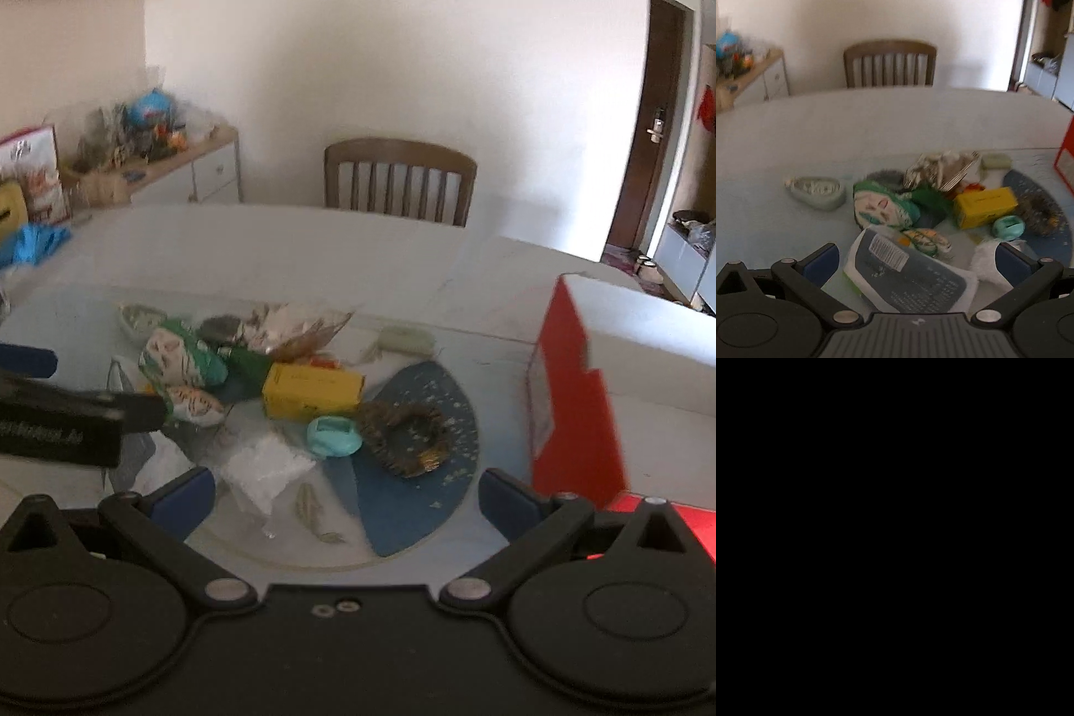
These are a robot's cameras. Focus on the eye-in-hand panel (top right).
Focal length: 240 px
From the viewpoint of this photo, the teal roll @ (1009, 227) is 25 centimeters away.
Of the yellow box @ (985, 206) and the round table @ (758, 152), the shallower in depth is the yellow box.
Out of the wooden chair @ (889, 63) and point (944, 254), closest to the camera is point (944, 254).
The z-distance from the camera to the green-and-white packet @ (884, 206) is 25 centimeters.
From the viewpoint of this photo, point (1032, 125) is 48 centimeters away.
Point (951, 1) sits 97 centimeters from the camera.
Of point (913, 98) and point (1027, 133), the one in front from the camera's view is point (1027, 133).
Looking at point (932, 231) and point (1007, 141), what sits nearer the lens is point (932, 231).
